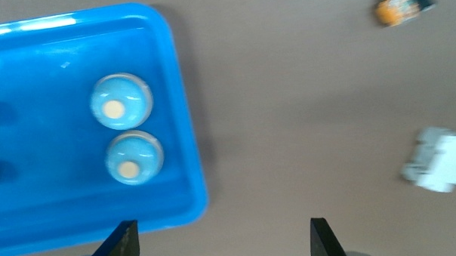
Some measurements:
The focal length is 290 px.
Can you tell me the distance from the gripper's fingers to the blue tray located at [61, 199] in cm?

approx 31.0 centimetres

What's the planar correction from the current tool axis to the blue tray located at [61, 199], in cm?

left 22.2 centimetres; down 6.9 centimetres

